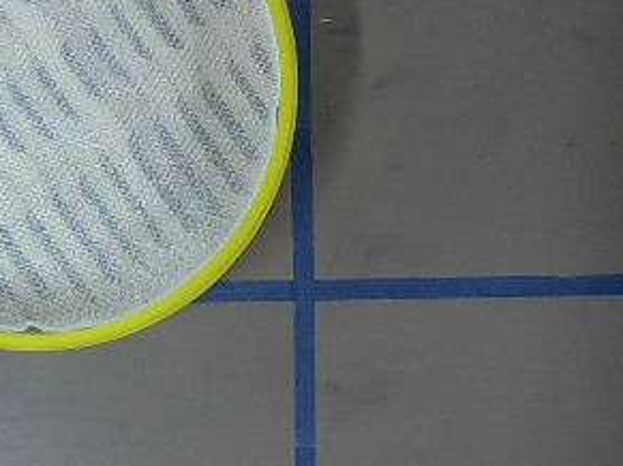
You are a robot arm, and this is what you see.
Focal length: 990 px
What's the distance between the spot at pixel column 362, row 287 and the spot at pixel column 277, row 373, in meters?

~0.057 meters

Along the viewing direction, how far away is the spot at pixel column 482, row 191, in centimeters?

Roughly 47.0 centimeters from the viewpoint.

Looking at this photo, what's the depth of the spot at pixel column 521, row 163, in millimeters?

It's 470 millimeters away.

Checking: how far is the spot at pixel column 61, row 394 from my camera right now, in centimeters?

The spot at pixel column 61, row 394 sits about 46.1 centimeters away.

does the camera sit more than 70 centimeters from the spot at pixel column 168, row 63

No.

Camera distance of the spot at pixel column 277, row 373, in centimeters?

The spot at pixel column 277, row 373 sits about 46.7 centimeters away.

